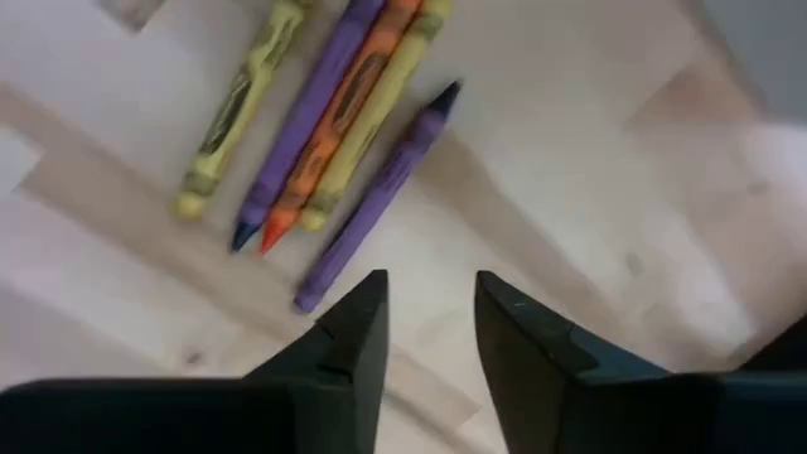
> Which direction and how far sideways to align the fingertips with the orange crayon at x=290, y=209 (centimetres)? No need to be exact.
5 cm left.
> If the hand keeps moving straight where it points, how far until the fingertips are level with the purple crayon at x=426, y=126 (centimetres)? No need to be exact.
4 cm.
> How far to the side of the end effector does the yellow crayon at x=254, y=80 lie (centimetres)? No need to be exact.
5 cm left.
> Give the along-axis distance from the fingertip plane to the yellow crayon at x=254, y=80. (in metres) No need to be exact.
0.03 m.
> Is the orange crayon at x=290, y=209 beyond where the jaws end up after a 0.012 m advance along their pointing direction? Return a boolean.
True
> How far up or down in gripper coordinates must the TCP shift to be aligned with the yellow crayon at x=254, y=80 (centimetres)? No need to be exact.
5 cm up.
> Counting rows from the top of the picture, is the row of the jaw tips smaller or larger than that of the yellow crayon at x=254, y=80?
Larger.
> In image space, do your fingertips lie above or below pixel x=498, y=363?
Above.
